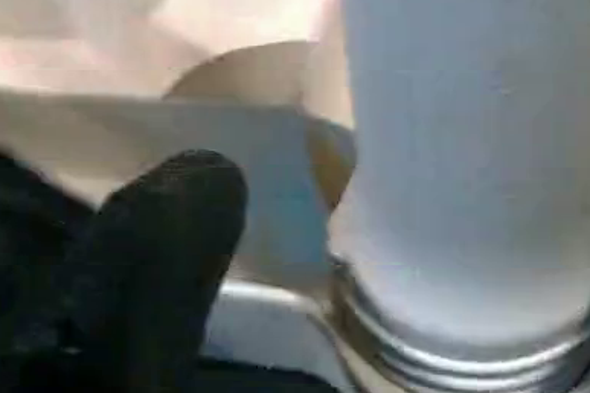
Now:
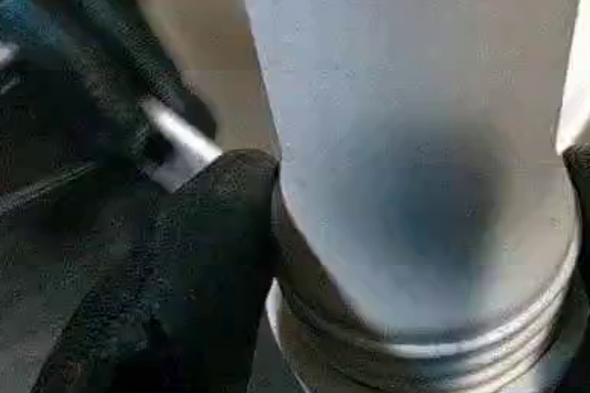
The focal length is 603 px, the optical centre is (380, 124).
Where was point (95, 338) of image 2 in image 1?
on the gripper
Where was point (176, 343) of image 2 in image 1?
on the gripper
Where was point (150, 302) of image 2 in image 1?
on the gripper
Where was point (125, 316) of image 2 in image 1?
on the gripper
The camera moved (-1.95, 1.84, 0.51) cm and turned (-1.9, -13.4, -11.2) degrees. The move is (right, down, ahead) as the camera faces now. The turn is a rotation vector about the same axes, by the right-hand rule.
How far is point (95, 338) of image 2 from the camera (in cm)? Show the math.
Same point in image 1: it moves with the camera, so can't triangulate
Depth by eye ≈ 6.0 cm
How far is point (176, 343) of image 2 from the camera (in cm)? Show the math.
Same point in image 1: it moves with the camera, so can't triangulate
Depth by eye ≈ 6.4 cm
